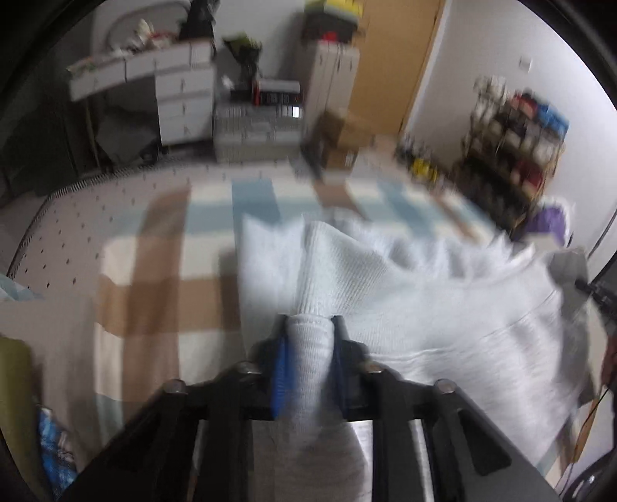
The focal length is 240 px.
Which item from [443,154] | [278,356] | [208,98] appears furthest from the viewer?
[443,154]

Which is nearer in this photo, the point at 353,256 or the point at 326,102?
the point at 353,256

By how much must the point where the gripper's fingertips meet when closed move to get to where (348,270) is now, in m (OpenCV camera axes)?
(0.037, -0.029, 0.088)

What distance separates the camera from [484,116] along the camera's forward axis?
981 millimetres

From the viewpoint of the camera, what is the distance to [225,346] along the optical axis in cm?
19.4

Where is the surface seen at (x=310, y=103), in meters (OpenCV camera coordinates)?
(0.012, -0.963, 1.203)

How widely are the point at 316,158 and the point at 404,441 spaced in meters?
1.444

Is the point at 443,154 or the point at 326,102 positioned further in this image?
the point at 443,154

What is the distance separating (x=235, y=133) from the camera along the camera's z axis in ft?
3.453

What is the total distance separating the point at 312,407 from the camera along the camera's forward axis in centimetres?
9.3

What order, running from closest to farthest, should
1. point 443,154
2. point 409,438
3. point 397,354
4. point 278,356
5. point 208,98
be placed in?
point 409,438 → point 278,356 → point 397,354 → point 208,98 → point 443,154

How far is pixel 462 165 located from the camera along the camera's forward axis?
1.342 m

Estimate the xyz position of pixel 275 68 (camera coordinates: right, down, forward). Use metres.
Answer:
(-0.234, -1.401, 1.276)

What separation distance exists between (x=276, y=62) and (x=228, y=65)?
14.75 inches

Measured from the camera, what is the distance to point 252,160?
1.198m

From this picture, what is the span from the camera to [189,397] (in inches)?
2.61

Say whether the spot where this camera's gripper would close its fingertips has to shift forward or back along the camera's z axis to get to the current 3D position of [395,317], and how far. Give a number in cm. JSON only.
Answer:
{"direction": "forward", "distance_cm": 7.6}

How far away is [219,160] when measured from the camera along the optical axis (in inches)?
44.55

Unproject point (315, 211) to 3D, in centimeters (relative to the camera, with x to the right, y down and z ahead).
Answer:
(1.0, -7.8, 35.0)

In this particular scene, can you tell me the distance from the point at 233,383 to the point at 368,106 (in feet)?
7.492

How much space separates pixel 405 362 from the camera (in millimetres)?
179

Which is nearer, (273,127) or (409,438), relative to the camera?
(409,438)

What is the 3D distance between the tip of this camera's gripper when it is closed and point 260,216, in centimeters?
22.2

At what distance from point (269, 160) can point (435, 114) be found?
1.621 meters

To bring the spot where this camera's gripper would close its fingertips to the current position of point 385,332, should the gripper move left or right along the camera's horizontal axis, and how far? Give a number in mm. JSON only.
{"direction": "right", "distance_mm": 67}

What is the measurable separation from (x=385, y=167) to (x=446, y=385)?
1.673 meters

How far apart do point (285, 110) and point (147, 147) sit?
859 millimetres
